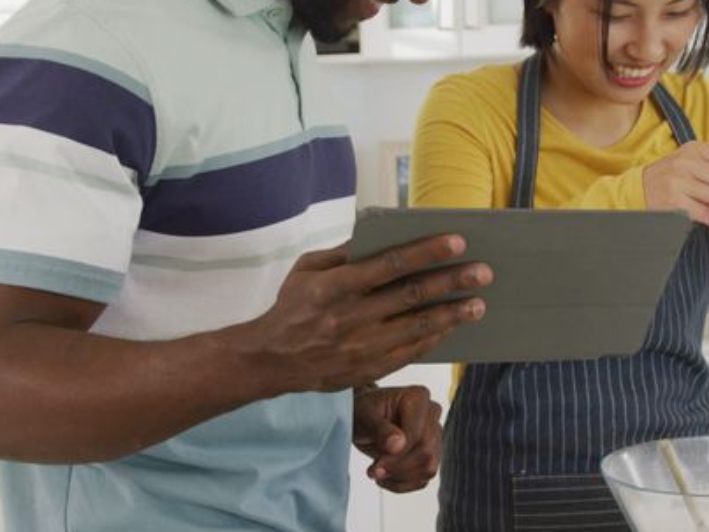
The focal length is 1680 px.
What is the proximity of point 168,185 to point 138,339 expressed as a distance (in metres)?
0.12

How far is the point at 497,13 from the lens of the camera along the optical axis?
12.2ft

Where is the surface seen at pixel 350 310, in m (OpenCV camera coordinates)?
(0.00, 0.03, 1.15)

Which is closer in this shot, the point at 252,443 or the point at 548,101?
the point at 252,443

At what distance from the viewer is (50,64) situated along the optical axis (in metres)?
1.22

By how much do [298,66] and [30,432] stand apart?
0.44 m

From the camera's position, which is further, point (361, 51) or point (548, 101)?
point (361, 51)

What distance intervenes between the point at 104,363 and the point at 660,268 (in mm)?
433

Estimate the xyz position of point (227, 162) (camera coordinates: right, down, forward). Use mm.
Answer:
(-100, -81, 1329)

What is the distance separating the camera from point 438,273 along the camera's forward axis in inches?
46.2

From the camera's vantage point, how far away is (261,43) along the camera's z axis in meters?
1.41

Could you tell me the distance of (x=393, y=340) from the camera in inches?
46.4

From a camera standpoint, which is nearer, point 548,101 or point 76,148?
point 76,148

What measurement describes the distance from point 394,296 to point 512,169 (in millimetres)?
695

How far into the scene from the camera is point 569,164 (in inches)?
72.8

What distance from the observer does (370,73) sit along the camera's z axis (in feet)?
14.4

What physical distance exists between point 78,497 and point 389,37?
270 centimetres

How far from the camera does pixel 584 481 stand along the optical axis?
173cm

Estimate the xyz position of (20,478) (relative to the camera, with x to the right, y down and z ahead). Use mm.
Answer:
(-285, 181, 1451)

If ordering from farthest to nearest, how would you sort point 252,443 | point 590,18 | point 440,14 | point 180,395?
1. point 440,14
2. point 590,18
3. point 252,443
4. point 180,395

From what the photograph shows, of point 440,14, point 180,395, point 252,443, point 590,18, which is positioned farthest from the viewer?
point 440,14

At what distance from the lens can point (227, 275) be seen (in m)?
1.35

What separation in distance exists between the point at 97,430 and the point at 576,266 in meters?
0.37
